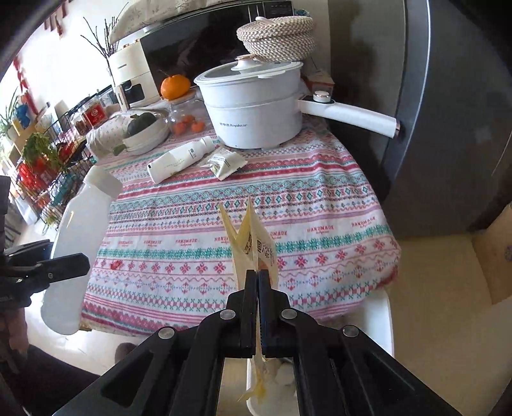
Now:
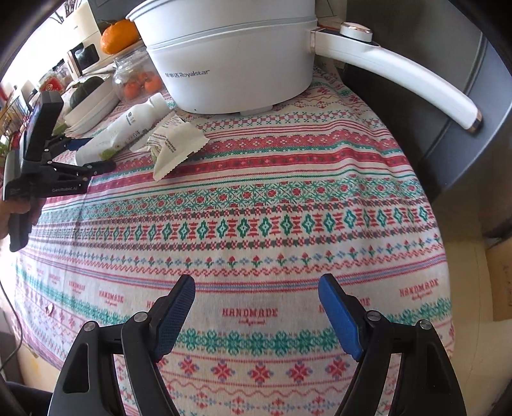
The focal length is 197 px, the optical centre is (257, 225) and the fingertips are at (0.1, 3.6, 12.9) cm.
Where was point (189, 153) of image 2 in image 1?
[237, 167]
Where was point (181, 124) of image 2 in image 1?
[230, 153]
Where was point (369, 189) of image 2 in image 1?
[331, 181]
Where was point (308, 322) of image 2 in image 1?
[302, 236]
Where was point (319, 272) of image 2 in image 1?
[306, 215]
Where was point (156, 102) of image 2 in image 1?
[206, 141]
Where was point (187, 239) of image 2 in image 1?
[239, 206]
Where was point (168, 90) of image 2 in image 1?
[216, 133]
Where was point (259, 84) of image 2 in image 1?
[271, 132]
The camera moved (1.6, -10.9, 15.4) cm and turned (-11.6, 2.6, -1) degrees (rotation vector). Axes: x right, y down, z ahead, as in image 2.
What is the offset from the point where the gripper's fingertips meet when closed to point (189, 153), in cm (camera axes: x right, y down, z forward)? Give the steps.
In image 1: (237, 167)
Lens distortion: too large to triangulate
Estimated depth ≈ 17.5 cm
Right of the camera ≈ -6.6 cm
Down from the camera ≈ -7.0 cm
From the fingertips = (right, down, depth) - fingertips = (-6.6, -7.0, 17.5) - (0.1, 3.6, 12.9) = (-6.7, -10.6, 4.6) cm
Would closing now pinch that exact spot? no
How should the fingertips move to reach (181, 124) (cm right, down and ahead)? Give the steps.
In image 1: (230, 153)
Lens distortion: too large to triangulate
Estimated depth ≈ 17.7 cm
Right of the camera ≈ -8.0 cm
Down from the camera ≈ -10.6 cm
From the fingertips = (right, down, depth) - fingertips = (-8.0, -10.6, 17.7) - (0.1, 3.6, 12.9) = (-8.1, -14.2, 4.8) cm
Would closing now pinch that exact spot? no
